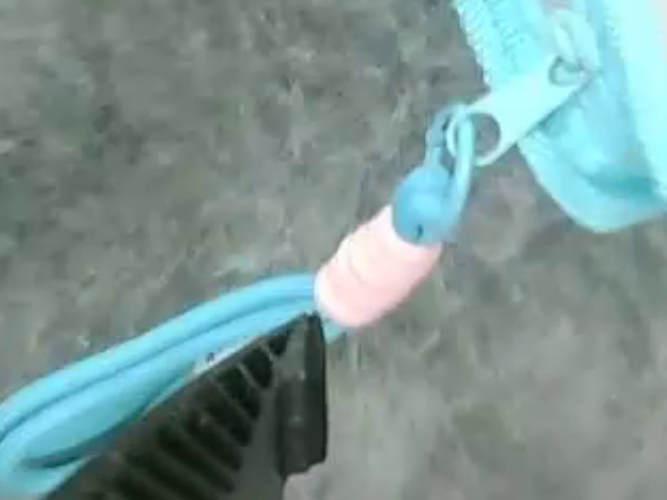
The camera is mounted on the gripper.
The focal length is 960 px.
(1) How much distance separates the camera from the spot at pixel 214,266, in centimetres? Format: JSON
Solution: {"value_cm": 24.5}
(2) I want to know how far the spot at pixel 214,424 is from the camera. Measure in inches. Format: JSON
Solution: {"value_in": 4.3}
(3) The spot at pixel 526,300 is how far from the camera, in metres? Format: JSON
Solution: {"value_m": 0.262}
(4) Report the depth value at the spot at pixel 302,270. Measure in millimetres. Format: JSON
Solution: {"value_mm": 250}
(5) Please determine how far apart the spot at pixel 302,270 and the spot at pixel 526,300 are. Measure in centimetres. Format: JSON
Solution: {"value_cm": 6.3}
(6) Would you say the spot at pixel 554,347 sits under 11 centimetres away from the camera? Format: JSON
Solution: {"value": false}
